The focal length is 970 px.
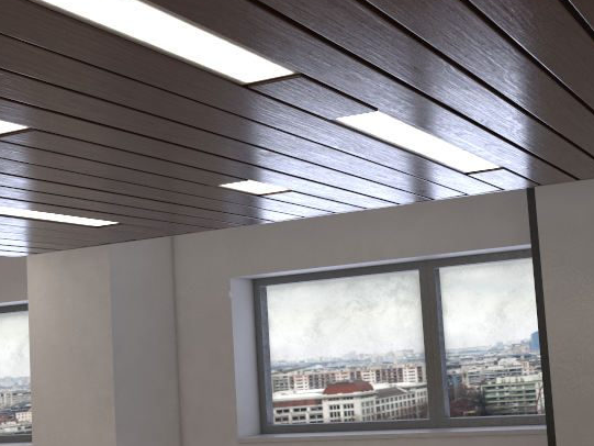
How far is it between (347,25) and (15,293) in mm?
8061

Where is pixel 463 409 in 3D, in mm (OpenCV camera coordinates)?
(1394, 1558, 8021)

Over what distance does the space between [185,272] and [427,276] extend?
2274mm

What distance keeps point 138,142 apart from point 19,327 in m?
7.20

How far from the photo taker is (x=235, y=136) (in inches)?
152

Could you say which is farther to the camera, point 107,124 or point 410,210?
point 410,210

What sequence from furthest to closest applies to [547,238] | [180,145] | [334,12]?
[547,238]
[180,145]
[334,12]

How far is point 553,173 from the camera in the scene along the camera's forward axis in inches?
198

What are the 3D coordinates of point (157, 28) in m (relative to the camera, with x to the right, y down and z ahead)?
(-0.36, -0.51, 2.63)

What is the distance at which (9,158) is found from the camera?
407 cm

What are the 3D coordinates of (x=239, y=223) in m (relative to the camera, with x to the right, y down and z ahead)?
(-0.36, 0.00, 6.30)

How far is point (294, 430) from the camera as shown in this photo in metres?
8.75

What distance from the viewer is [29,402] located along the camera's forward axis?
10.4 m

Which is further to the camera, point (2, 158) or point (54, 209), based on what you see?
point (54, 209)

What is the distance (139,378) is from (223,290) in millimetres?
1048

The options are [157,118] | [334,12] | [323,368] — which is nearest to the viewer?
[334,12]

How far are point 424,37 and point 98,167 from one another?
6.61 ft

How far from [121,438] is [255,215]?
3.11 meters

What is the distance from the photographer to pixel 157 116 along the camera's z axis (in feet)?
11.6

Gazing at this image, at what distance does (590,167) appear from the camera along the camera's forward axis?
4936 mm

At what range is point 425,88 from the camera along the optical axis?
130 inches

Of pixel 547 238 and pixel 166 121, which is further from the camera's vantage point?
pixel 547 238

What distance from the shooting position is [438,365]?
26.6 ft
